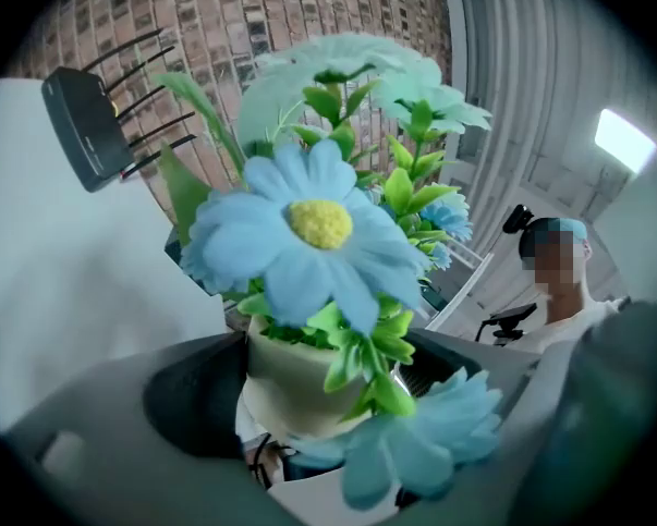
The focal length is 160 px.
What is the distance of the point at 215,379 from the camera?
0.158ft

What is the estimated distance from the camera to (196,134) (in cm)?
30.2

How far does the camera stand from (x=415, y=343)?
66mm

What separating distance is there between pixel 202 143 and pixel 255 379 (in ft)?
1.874

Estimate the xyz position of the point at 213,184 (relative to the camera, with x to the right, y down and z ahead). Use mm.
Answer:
(-363, -243, 418)

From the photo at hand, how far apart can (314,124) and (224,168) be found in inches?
13.17

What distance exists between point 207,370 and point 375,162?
879 mm

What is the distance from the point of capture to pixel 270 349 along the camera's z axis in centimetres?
6.3

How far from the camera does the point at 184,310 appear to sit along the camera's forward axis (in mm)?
331

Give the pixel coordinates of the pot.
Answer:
[293,384]

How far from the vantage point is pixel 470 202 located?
3.646 ft

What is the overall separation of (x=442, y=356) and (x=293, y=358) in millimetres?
57

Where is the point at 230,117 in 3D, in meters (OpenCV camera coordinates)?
(-0.277, -0.411, 0.322)

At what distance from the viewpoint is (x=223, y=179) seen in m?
0.428

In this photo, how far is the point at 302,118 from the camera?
1.398ft
